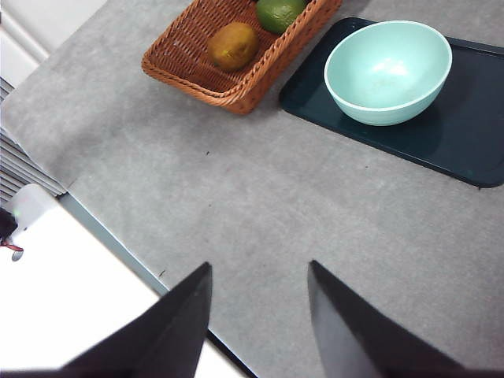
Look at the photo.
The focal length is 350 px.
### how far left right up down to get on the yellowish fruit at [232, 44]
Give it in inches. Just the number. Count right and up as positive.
[-1.3, +3.1]

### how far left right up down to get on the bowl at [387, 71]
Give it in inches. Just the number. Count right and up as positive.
[+5.8, +1.9]

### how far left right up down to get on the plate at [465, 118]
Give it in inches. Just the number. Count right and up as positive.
[+8.2, +0.3]

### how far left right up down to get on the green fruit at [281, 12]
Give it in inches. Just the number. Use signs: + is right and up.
[+1.2, +4.6]

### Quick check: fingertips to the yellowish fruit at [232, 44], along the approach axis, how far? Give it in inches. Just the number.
15.4

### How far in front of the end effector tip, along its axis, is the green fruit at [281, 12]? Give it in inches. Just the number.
15.8

